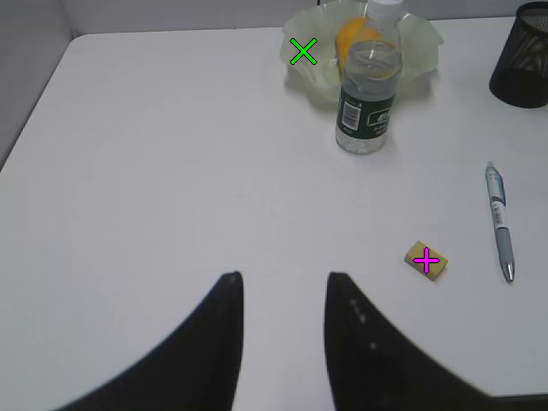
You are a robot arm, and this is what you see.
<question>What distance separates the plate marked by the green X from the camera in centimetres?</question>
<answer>approx. 59.2 cm</answer>
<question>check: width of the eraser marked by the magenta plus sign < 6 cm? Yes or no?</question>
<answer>yes</answer>
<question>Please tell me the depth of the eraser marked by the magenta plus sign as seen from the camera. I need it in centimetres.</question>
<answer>approx. 38.5 cm</answer>
